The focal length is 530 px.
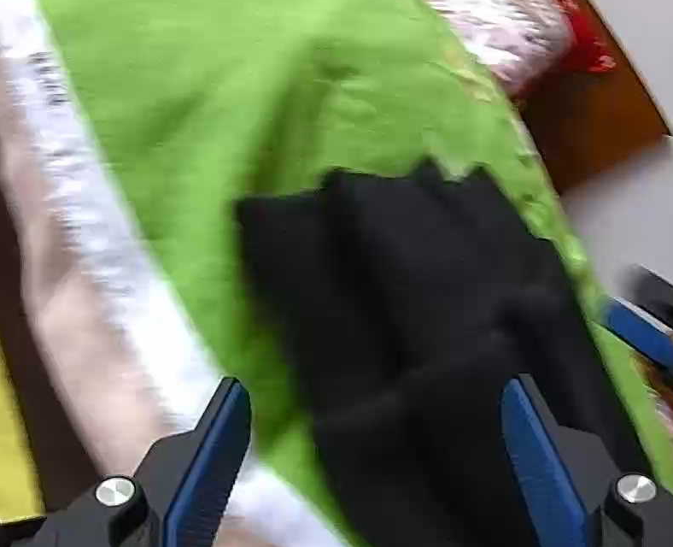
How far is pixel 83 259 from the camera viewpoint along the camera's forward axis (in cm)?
12.6

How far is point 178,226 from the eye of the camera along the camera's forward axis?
0.141 m

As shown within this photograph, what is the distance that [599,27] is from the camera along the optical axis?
1.343 m

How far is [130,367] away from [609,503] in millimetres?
109

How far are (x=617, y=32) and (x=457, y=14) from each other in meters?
0.714

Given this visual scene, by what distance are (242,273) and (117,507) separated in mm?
86

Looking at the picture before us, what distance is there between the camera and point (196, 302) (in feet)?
0.450

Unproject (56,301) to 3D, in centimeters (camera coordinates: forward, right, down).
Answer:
(13.1, -7.7, 0.8)

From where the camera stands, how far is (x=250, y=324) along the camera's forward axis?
0.144 metres

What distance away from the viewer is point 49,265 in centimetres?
13.2

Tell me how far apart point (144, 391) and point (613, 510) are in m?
0.105

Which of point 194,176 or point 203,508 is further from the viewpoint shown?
point 194,176

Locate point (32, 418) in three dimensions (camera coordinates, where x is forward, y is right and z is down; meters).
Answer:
(0.140, -0.095, 0.045)

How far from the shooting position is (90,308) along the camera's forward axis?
127mm

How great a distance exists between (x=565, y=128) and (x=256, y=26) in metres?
1.523

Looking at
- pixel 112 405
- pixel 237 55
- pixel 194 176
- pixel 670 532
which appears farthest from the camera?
pixel 237 55

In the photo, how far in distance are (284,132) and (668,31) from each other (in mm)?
1656

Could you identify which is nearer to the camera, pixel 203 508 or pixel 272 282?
pixel 203 508

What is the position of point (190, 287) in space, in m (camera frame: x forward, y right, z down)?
(0.138, -0.039, 0.004)

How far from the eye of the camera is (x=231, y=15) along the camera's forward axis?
0.192 m

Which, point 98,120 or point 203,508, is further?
point 98,120

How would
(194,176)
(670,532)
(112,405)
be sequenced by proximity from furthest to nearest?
1. (194,176)
2. (112,405)
3. (670,532)

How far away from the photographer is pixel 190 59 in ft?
0.547
